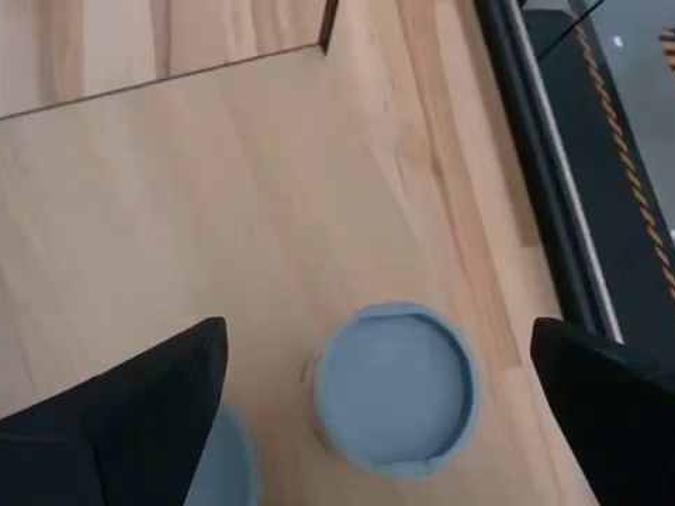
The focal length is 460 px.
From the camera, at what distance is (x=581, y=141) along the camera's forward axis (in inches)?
57.05

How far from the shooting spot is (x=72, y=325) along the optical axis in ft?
0.696

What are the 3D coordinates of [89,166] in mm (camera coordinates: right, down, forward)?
(-127, -44, 235)

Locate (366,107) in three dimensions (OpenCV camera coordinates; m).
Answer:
(0.021, -0.105, 0.329)

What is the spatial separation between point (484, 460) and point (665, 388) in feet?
0.693

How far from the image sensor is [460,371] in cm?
18.4

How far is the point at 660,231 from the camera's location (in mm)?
1397

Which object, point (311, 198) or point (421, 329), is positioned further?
point (311, 198)

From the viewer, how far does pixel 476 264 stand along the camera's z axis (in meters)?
0.308

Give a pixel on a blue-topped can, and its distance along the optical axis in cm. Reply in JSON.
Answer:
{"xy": [393, 387], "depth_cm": 17.8}

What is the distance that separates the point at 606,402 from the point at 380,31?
33.6 centimetres

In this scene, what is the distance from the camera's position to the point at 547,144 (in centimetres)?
32.7

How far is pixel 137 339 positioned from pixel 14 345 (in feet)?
0.280

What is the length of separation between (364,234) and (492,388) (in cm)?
13.1

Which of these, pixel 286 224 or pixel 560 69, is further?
pixel 560 69

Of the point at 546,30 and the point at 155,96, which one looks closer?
the point at 155,96

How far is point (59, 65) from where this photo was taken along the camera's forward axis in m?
0.297

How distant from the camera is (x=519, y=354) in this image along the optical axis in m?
0.294
